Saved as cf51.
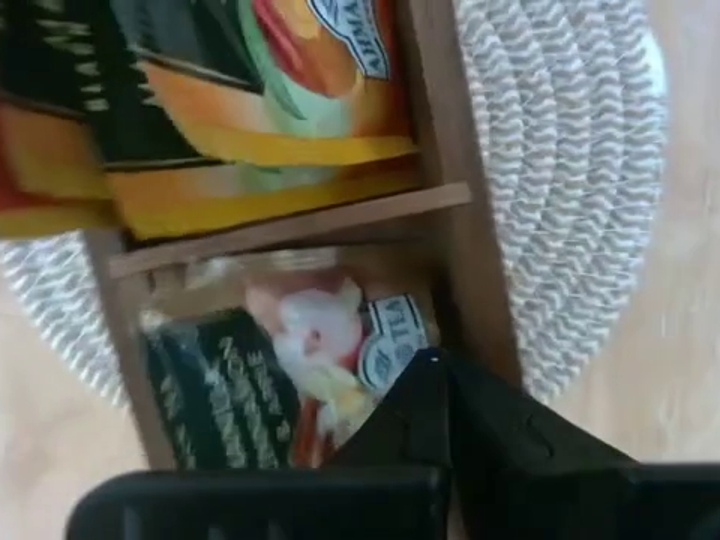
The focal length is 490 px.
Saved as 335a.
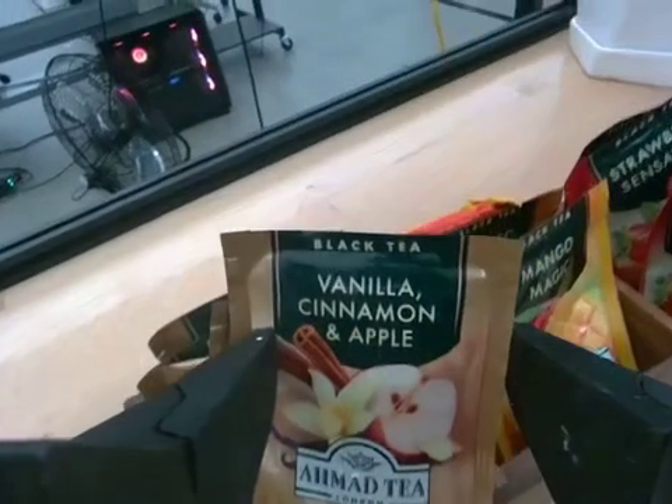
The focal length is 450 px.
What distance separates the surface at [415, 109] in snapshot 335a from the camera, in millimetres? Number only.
372
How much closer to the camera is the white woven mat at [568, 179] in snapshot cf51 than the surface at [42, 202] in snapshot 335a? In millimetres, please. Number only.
1718
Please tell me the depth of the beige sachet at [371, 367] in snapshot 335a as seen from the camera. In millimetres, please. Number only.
97
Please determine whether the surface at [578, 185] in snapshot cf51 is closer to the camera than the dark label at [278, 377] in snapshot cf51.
nope
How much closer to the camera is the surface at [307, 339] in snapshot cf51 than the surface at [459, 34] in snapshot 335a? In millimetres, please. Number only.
2532
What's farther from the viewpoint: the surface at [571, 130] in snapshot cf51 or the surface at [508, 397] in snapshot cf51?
surface at [571, 130] in snapshot cf51
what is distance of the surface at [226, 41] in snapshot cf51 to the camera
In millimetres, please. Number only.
90
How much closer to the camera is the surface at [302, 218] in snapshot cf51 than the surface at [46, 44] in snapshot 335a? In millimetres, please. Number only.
1863
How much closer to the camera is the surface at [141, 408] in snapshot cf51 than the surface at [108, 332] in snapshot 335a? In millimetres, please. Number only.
143
